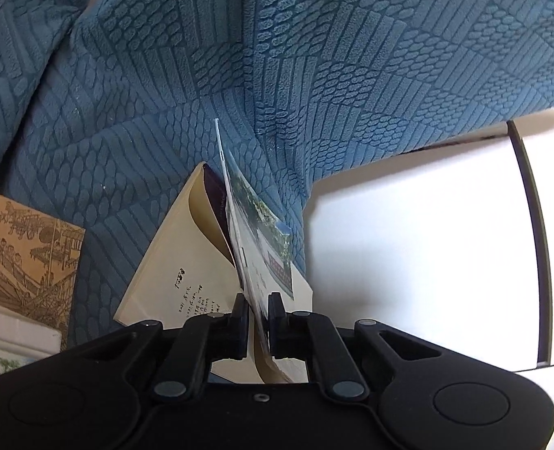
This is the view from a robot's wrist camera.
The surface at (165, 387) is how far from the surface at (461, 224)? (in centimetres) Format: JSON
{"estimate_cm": 45.0}
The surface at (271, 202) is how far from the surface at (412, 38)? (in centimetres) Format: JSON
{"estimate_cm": 22.6}
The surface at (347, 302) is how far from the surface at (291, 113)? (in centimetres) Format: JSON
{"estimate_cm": 30.6}
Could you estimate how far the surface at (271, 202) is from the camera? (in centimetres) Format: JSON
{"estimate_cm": 33.9}
